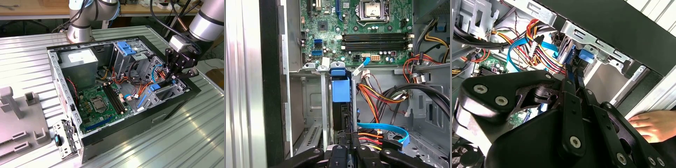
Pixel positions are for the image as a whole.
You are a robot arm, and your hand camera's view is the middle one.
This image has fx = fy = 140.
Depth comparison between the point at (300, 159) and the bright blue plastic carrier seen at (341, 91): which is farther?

The bright blue plastic carrier seen at (341, 91).

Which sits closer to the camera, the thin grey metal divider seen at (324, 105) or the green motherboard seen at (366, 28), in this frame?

The thin grey metal divider.

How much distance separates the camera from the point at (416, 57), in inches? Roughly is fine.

11in.

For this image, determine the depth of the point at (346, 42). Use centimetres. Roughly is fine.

30cm.

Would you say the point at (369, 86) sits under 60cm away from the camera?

Yes.

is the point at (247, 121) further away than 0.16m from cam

Yes.

